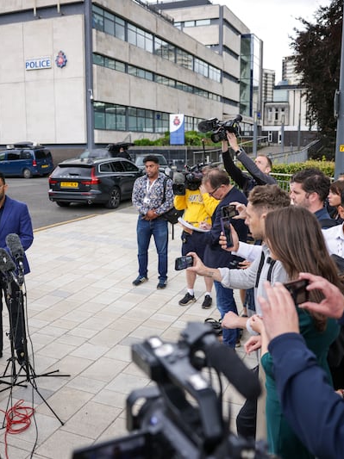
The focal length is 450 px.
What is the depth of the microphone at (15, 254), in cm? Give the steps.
Edge pixels: (10, 234), (23, 275)
True size across the line of sight ≈ 38.9 cm
Size in the image = √((23 - 10)² + (275 - 234)²) = 43 px
Distance = focal length × true size / size in the image = 450 × 38.9 / 43 = 407.1 cm
